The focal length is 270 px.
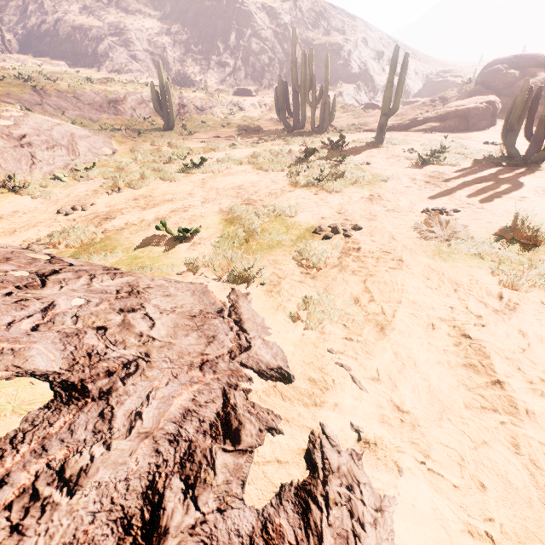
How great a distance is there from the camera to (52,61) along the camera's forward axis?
40469mm

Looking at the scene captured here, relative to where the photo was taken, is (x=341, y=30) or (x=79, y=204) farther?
(x=341, y=30)

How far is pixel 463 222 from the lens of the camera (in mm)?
5062

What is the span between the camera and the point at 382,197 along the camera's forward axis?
6.45 meters

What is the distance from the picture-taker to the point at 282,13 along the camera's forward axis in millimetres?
46438

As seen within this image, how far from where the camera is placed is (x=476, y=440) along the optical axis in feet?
5.96

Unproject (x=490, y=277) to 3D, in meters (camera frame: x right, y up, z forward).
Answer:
(2.83, -0.06, 3.54)

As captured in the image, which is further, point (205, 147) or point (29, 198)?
point (205, 147)

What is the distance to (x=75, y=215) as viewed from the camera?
20.9ft

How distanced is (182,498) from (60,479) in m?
0.39

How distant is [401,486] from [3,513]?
1.71m

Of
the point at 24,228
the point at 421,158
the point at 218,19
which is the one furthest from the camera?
the point at 218,19

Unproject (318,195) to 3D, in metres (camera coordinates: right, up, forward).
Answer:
(1.14, 1.94, 6.85)

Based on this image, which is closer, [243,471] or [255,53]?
[243,471]

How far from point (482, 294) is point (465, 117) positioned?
1647cm

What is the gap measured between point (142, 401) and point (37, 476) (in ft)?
1.37

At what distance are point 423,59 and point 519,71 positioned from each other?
5305cm

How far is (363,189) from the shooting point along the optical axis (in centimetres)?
706

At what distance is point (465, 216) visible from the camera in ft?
17.4

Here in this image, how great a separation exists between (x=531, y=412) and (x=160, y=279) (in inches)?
128

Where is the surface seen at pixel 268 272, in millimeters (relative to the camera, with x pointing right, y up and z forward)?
(-53, -6, 3773)

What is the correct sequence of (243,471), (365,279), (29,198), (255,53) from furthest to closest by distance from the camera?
(255,53)
(29,198)
(365,279)
(243,471)

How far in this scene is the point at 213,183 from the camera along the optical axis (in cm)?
832
